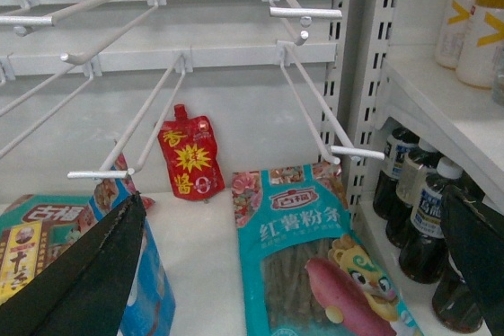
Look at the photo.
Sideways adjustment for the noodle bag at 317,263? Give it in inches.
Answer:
Best guess: 2.7 in right.
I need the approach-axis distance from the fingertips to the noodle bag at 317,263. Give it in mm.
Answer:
About 239 mm along the axis.
